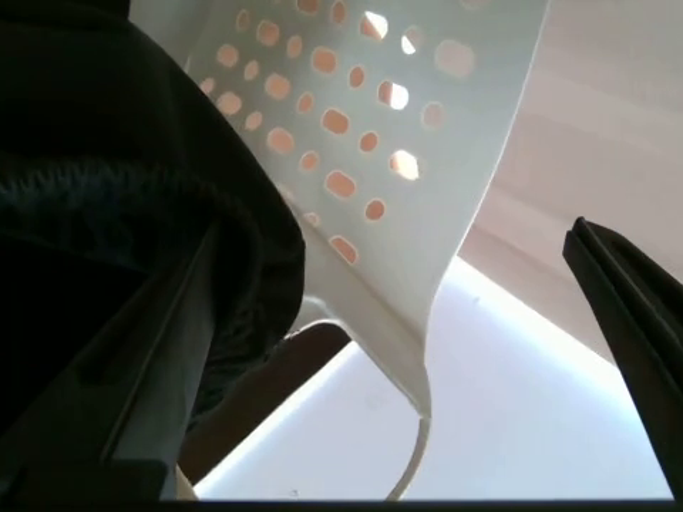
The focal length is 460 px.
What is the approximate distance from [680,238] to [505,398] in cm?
33.0

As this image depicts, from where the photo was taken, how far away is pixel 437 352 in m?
0.740

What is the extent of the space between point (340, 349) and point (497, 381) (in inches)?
9.91

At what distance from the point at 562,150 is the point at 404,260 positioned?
0.346 m

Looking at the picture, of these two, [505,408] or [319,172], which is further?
[505,408]

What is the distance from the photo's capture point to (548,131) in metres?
0.530

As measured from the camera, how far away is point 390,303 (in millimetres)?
292

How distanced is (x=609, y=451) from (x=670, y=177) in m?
0.383

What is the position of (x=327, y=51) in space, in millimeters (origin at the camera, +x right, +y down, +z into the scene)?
(-9, -154, 350)

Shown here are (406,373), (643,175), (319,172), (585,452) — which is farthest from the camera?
(585,452)

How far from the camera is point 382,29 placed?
0.324 metres

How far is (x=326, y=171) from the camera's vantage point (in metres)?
0.340

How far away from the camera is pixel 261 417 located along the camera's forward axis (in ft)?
2.384

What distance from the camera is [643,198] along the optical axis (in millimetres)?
478

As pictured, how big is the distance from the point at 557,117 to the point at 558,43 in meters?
0.088

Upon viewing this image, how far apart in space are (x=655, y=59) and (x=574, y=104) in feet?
0.337

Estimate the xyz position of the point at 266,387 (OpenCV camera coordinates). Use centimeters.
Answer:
(-11.8, 21.1, 75.1)

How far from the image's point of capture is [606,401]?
0.646m

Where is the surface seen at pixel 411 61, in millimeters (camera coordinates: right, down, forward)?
(48, -132, 312)

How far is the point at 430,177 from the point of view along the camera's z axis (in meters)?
0.301

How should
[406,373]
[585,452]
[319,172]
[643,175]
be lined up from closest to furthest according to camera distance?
[406,373] < [319,172] < [643,175] < [585,452]

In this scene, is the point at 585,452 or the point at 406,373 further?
the point at 585,452
